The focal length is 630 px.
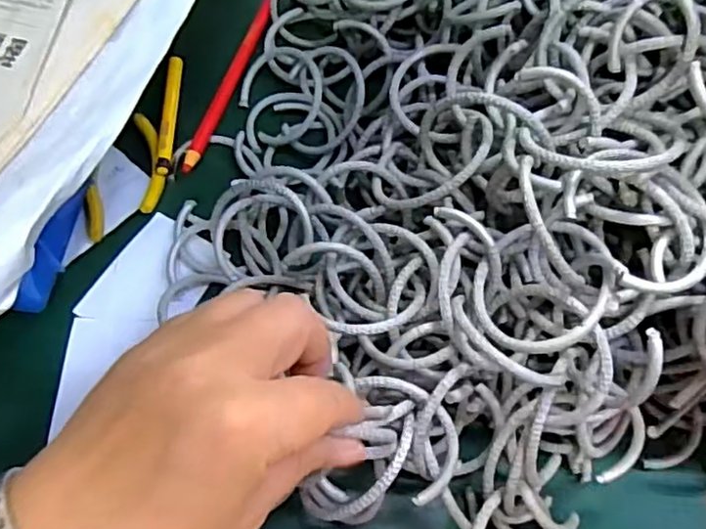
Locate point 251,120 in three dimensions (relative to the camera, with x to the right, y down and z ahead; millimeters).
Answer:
(-64, -90, 392)

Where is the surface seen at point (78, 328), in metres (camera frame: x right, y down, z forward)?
(-0.148, 0.034, 0.332)

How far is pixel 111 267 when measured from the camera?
34.9 cm

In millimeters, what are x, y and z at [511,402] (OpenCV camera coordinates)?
(75, 65, 302)

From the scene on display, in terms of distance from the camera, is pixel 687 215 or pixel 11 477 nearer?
pixel 11 477

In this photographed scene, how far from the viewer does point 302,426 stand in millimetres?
202

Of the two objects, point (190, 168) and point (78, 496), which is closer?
point (78, 496)

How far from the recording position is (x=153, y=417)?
18.8cm

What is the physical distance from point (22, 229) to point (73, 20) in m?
0.108

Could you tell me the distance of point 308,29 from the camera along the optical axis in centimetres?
42.9

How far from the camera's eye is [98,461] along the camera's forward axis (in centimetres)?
18.7

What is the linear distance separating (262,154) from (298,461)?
8.46 inches

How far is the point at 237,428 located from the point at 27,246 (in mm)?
116

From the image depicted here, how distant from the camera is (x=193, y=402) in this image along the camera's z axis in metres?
0.186

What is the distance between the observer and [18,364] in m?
0.329

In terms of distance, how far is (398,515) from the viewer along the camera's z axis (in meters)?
0.318

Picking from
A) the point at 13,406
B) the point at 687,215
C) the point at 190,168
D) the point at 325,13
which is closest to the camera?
the point at 687,215

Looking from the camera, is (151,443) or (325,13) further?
(325,13)

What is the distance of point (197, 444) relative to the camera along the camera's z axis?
181 mm

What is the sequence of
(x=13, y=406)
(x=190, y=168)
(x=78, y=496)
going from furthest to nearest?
(x=190, y=168), (x=13, y=406), (x=78, y=496)

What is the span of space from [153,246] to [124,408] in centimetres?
18.0

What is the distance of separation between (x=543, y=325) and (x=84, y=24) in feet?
0.819
